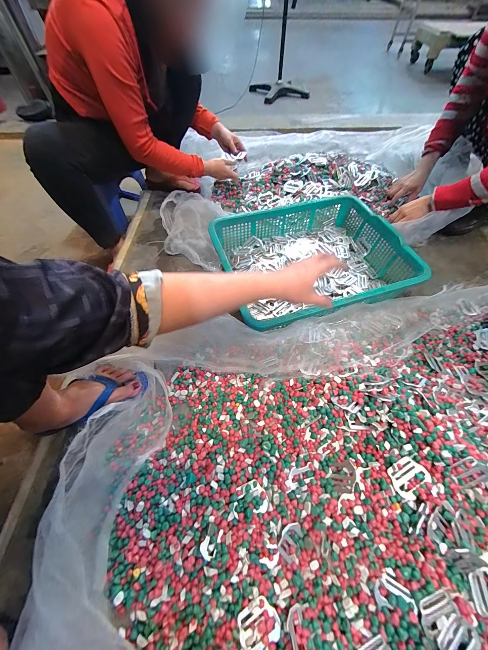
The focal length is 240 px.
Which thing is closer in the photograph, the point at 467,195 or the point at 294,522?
the point at 294,522

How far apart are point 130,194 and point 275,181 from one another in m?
0.720

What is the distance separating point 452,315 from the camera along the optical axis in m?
0.653

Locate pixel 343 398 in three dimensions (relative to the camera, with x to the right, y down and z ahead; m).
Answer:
(0.187, 0.138, 0.451)

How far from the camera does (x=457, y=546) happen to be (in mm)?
351

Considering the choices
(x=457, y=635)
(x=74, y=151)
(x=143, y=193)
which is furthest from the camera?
(x=143, y=193)

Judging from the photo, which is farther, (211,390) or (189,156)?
(189,156)

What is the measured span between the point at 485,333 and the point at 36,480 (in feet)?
3.487

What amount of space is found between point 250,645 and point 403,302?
2.368 feet

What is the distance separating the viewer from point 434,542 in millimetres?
356

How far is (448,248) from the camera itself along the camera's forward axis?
0.821m

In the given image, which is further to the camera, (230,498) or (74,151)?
(74,151)

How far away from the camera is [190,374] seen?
54.7cm

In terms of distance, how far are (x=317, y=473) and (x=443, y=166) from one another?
1.183 metres

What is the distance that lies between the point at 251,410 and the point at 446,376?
1.498ft

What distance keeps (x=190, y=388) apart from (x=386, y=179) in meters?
1.177

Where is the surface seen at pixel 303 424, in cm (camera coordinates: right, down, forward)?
(11.3, 19.0, 46.0)

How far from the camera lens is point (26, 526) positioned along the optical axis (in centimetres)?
42.4

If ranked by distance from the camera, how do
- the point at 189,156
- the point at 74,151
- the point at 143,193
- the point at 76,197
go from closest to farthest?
the point at 74,151 → the point at 76,197 → the point at 189,156 → the point at 143,193

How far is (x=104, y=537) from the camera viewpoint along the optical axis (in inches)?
15.25

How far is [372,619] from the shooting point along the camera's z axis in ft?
1.122

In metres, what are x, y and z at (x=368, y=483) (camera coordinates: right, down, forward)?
(0.208, 0.266, 0.403)

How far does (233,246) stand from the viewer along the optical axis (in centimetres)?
75.5
